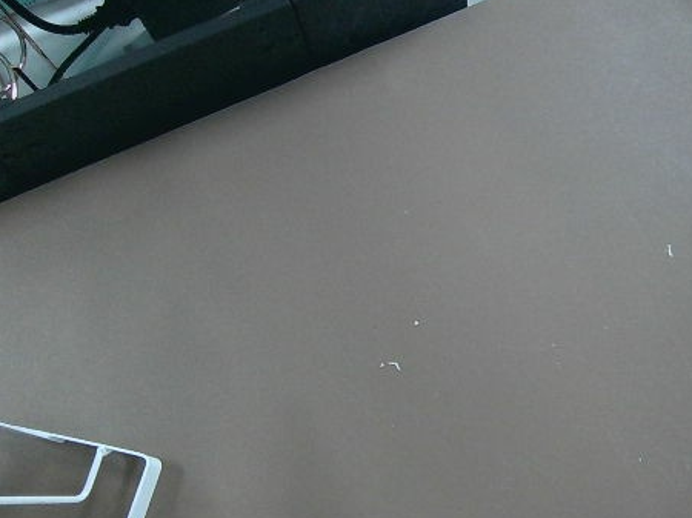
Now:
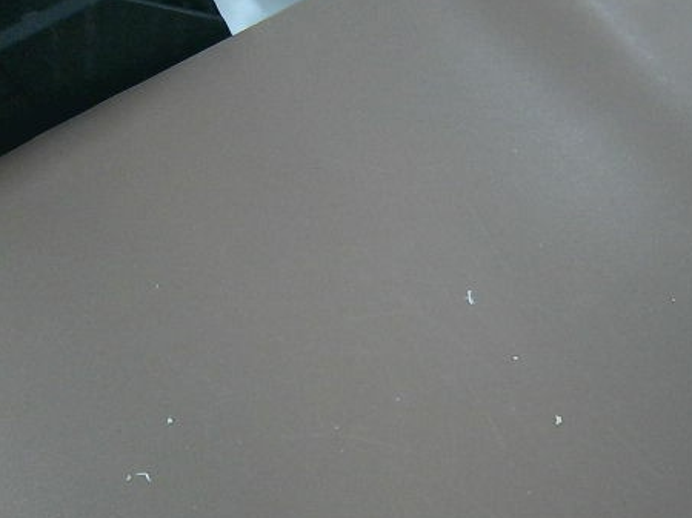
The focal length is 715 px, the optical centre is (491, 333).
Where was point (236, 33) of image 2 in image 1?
[474, 3]
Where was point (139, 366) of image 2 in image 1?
[390, 276]
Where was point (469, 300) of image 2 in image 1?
[669, 253]
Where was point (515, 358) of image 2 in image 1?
out of view
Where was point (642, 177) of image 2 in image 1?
out of view
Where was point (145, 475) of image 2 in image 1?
[395, 364]
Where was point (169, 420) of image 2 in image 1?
[416, 322]
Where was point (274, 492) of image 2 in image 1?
[501, 390]
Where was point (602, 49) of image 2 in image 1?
out of view
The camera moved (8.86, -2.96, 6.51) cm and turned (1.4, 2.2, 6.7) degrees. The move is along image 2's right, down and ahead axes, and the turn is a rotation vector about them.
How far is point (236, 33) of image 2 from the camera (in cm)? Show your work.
In image 1: (474, 3)
Lens distortion: small
Corrected for the turn = (474, 3) rotated by (-1.4, -2.2, -6.7) degrees = (410, 29)
Shift in x = 410 - 236 = 174 px
Pixels from centre = 410 - 491 = -81 px
Depth = (focal length * move right - pixels from centre * move ahead) / shift = (715 * 8.86 - (-81) * 6.51) / 174 = (6334.9 - (-527.31)) / 174 = 6862.21 / 174 = 39.4 cm
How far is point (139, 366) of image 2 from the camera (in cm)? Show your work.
In image 1: (390, 276)
Lens distortion: small
Corrected for the turn = (390, 276) rotated by (-1.4, -2.2, -6.7) degrees = (357, 307)
Shift in x = 357 - 139 = 218 px
Pixels from centre = 357 - 491 = -134 px
Depth = (focal length * move right - pixels from centre * move ahead) / shift = (715 * 8.86 - (-134) * 6.51) / 218 = (6334.9 - (-872.34)) / 218 = 7207.24 / 218 = 33.1 cm
